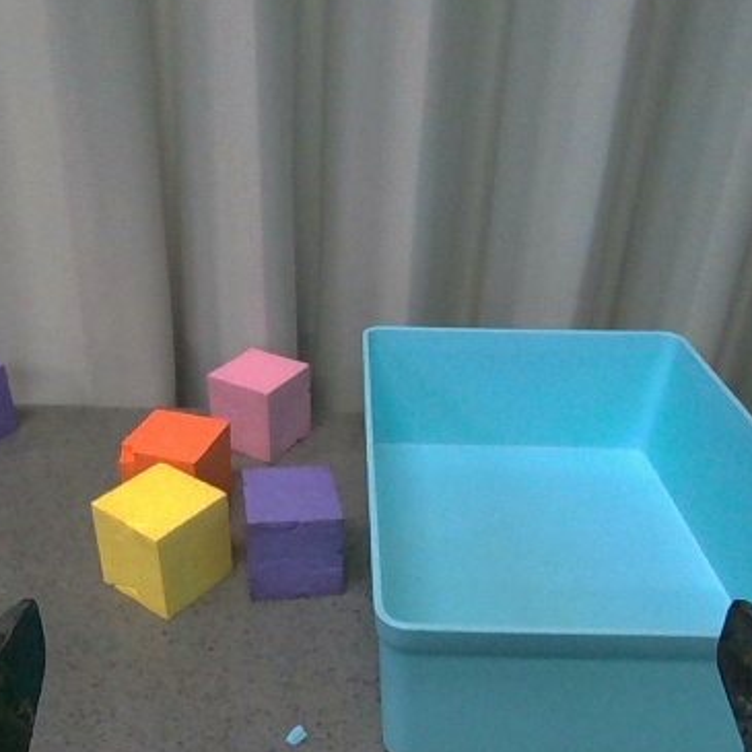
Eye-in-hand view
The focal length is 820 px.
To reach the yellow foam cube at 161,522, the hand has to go left.
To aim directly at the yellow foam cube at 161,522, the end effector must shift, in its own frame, down.
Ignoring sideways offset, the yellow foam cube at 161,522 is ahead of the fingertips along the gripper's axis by 12.2 in.
